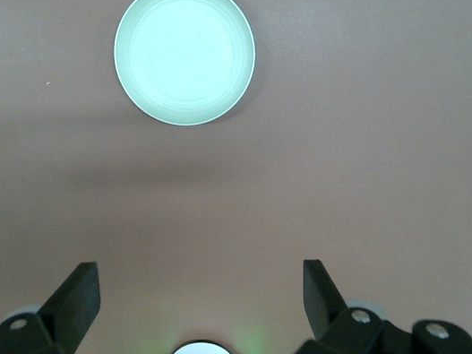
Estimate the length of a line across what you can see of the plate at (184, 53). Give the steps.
Real span ≈ 22.4 cm
Opposite edges: (115, 52), (254, 52)
Span in pixels = 254 - 115 = 139 px
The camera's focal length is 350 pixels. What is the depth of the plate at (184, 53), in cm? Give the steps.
Depth = focal length · real span / span in pixels = 350 · 22.4 / 139 = 56.4 cm
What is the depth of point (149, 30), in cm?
55.7
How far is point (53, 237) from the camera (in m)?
0.651
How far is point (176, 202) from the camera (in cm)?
62.9
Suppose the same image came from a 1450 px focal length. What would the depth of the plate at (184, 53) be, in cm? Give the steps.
Depth = focal length · real span / span in pixels = 1450 · 22.4 / 139 = 233.7 cm
